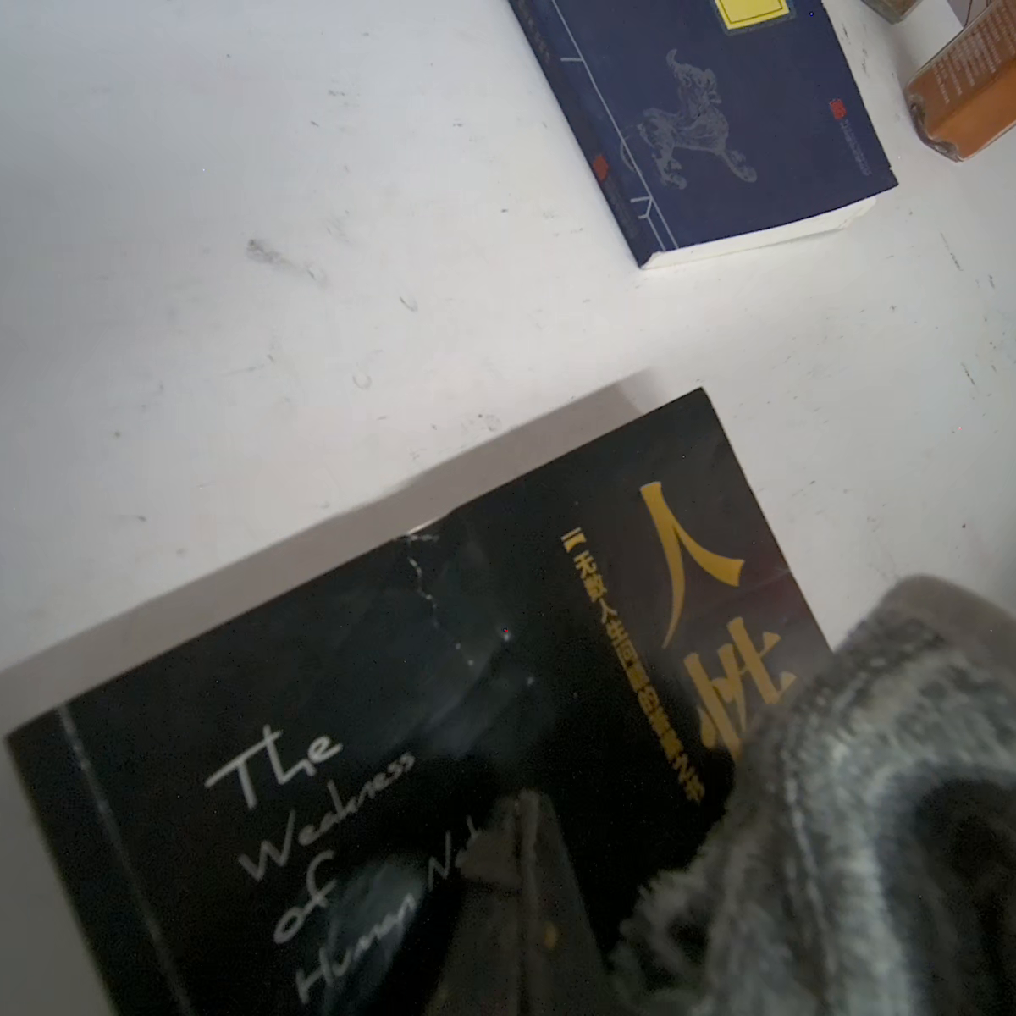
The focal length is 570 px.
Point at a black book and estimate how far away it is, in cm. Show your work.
Location: (562, 643)
Edge pixels: (90, 946), (801, 596)
Span in the image = sqrt((801 - 90)**2 + (946 - 596)**2) = 792 px
True span ~ 14.8 cm
Depth = focal length * true span / span in the image = 570 * 14.8 / 792 = 10.7 cm
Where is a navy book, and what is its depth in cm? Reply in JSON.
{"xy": [709, 96], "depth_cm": 20.4}
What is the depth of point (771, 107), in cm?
21.3
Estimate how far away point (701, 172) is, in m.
0.191
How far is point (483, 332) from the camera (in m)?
0.142
